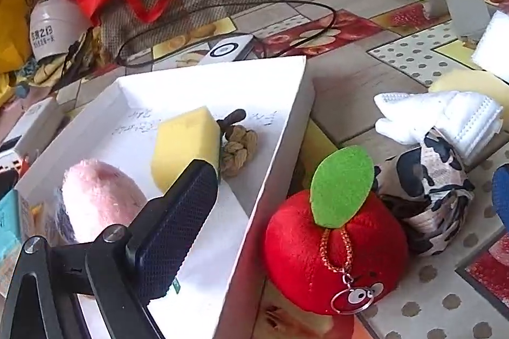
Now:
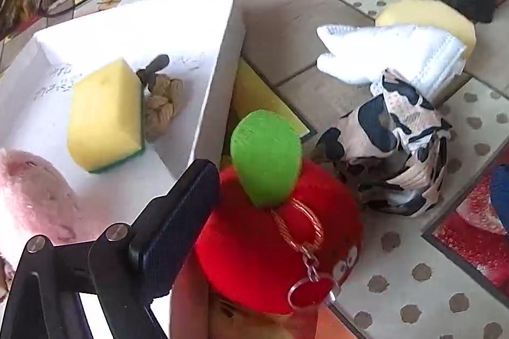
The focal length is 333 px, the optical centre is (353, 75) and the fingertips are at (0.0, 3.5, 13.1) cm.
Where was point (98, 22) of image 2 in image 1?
[180, 76]
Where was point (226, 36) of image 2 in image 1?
[297, 99]
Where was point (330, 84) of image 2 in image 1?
[386, 144]
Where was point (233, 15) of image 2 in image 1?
[304, 81]
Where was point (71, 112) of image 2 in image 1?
[157, 145]
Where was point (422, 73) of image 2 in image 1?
[462, 131]
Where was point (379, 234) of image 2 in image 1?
[418, 267]
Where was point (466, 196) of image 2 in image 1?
[499, 239]
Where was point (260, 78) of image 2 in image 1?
[326, 137]
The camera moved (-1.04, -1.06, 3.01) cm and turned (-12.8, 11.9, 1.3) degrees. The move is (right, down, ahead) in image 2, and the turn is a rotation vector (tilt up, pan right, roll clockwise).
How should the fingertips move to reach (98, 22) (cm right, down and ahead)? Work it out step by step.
In image 1: (180, 76)
Lens distortion: too large to triangulate
Depth ≈ 23.4 cm
Right of the camera ≈ -23.1 cm
Down from the camera ≈ -4.8 cm
Offset = (right, down, depth) - fingertips = (-23.1, -4.8, 23.4) - (0.0, 3.5, 13.1) = (-23.1, -8.3, 10.3) cm
Between the fingers? no
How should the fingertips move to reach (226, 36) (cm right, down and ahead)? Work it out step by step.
In image 1: (297, 99)
Lens distortion: too large to triangulate
Depth ≈ 20.0 cm
Right of the camera ≈ -8.1 cm
Down from the camera ≈ -2.5 cm
Offset = (right, down, depth) - fingertips = (-8.1, -2.5, 20.0) - (0.0, 3.5, 13.1) = (-8.1, -6.0, 6.9) cm
Between the fingers? no
